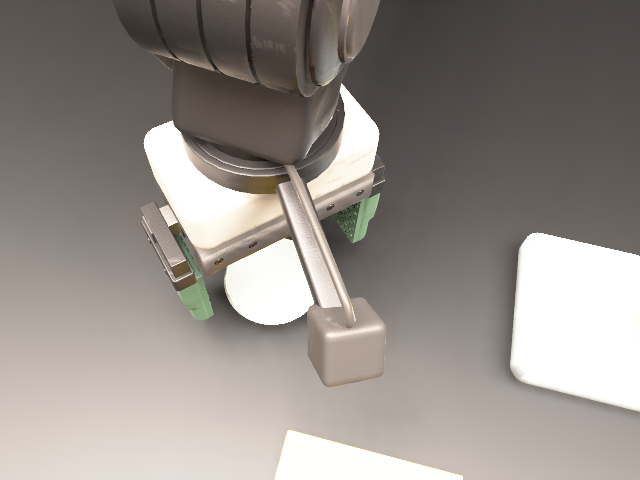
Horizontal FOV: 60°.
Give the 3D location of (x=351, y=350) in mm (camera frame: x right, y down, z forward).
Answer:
(11, 39, 195)

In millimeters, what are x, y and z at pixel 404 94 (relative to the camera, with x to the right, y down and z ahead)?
(68, -118, 451)

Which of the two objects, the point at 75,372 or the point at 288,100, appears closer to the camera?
the point at 288,100

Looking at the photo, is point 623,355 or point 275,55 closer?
point 275,55

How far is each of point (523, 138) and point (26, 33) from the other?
0.42 m

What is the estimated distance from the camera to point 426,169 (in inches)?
16.31

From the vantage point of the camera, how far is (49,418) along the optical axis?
0.32 m

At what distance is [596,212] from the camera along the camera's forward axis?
1.318ft

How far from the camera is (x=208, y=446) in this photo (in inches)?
12.24

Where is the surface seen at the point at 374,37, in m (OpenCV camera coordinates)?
(0.047, -0.175, 0.483)

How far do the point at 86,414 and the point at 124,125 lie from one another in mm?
214

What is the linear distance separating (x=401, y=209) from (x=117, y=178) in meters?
0.20

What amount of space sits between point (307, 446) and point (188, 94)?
0.20m

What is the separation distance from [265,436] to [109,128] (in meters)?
0.26

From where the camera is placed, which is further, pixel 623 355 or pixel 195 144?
pixel 623 355

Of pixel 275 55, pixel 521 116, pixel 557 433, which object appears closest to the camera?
pixel 275 55

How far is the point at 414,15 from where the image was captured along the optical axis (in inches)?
19.69

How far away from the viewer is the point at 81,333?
0.34 metres

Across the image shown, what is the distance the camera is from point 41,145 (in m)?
0.41

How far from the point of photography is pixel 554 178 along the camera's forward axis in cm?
41.5

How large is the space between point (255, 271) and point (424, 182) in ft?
0.48

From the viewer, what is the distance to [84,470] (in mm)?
302

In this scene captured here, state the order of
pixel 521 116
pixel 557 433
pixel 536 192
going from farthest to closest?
1. pixel 521 116
2. pixel 536 192
3. pixel 557 433
